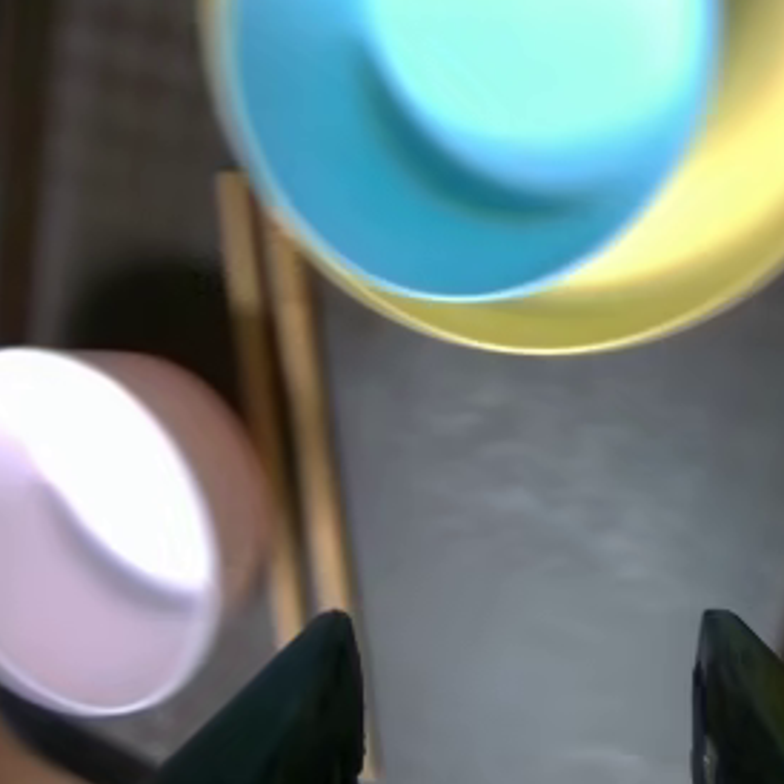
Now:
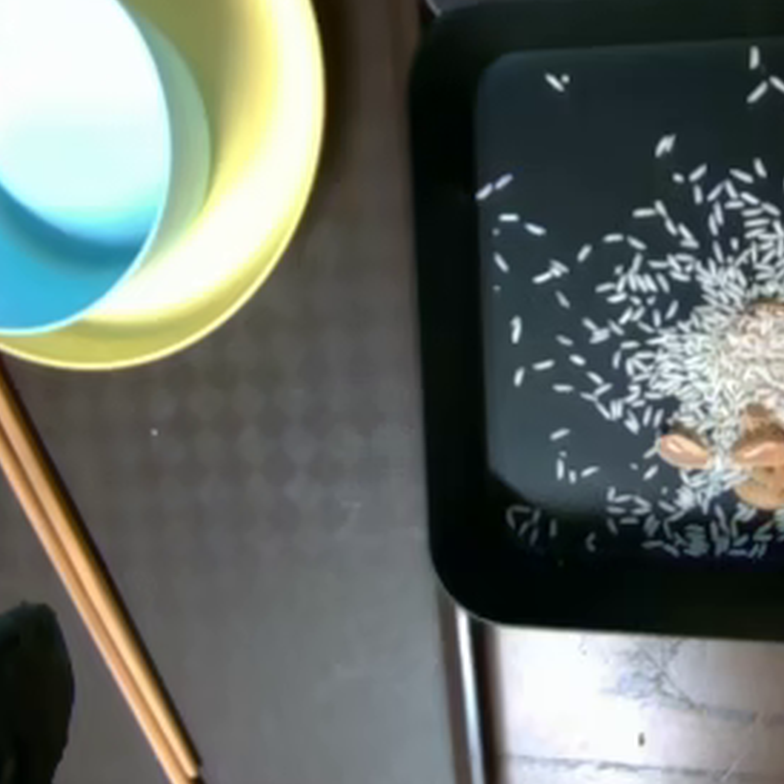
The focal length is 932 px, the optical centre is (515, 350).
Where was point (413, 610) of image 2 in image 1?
hidden
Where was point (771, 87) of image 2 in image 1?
out of view
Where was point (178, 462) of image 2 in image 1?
[485, 456]
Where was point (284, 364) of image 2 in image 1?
[663, 398]
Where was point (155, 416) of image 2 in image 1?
[477, 395]
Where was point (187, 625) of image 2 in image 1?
[428, 628]
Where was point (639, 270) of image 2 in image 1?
out of view
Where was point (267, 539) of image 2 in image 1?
[561, 579]
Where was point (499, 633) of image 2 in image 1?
out of view
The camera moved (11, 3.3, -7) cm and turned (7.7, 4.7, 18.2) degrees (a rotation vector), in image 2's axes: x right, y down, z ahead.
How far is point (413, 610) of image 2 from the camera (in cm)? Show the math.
Match in image 1: hidden, so can't triangulate
Estimated depth ≈ 33.4 cm
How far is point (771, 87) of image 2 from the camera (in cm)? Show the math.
Match in image 1: out of view, so can't triangulate
Estimated depth ≈ 28.3 cm
